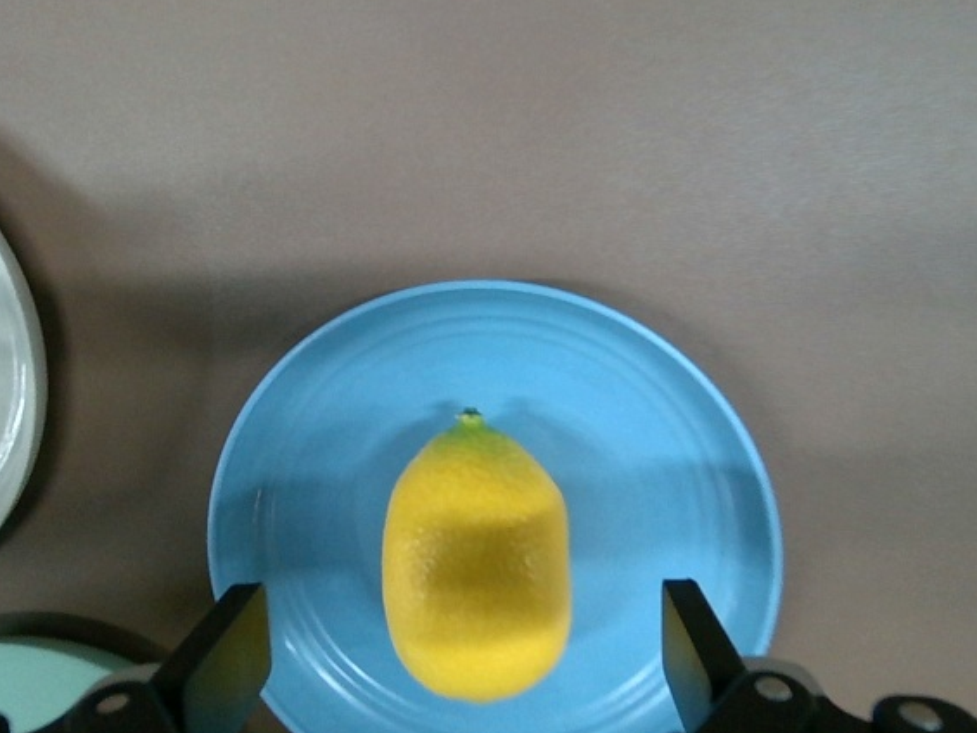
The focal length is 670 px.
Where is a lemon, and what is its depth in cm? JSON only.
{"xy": [474, 554], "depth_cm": 18.5}
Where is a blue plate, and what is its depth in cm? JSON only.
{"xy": [680, 448], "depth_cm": 22.5}
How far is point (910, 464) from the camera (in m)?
0.23
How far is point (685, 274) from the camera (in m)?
0.23
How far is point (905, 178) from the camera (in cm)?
21.9
